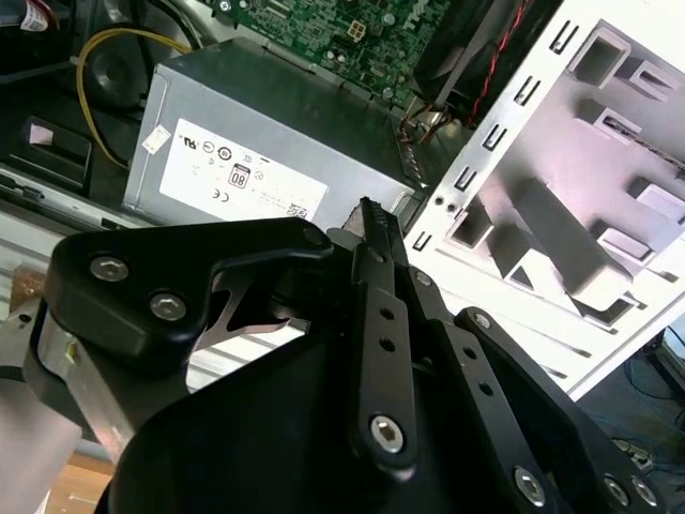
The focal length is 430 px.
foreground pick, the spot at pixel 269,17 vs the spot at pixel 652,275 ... The spot at pixel 269,17.
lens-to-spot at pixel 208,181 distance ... 21.5 centimetres.
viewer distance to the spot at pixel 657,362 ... 109.9 centimetres.
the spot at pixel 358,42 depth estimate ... 30.5 centimetres.
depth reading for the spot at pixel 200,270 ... 8.7 centimetres.
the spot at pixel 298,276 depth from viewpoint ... 11.1 centimetres.
